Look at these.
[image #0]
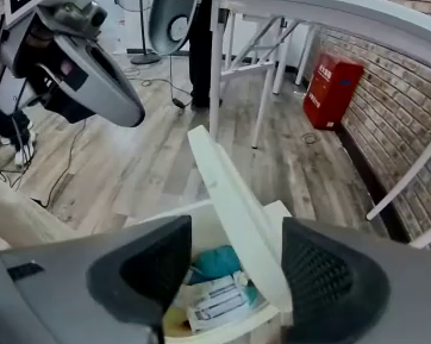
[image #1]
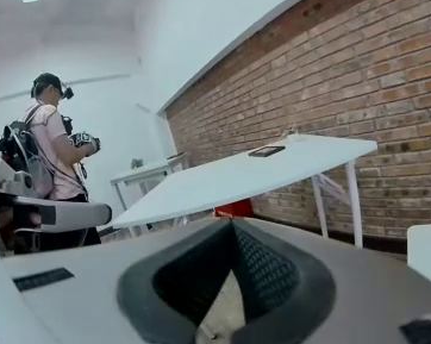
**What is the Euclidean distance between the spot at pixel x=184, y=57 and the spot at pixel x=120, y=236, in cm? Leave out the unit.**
226.7

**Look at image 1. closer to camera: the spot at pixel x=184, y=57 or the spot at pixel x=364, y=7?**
spot at pixel x=364, y=7

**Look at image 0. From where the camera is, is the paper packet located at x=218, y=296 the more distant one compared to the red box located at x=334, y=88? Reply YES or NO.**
NO.

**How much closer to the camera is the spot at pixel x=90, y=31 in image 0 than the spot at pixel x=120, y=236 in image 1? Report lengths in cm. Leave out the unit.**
212.1

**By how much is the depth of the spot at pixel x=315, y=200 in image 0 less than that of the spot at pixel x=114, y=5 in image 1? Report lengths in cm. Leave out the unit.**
95.9

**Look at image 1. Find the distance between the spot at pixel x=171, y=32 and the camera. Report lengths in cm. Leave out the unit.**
141.0

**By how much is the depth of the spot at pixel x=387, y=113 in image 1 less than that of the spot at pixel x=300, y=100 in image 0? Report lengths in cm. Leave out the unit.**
96.9

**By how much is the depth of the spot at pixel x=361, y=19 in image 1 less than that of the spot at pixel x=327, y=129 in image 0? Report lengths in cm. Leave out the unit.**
74.4

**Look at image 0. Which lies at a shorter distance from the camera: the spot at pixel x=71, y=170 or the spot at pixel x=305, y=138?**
spot at pixel x=71, y=170

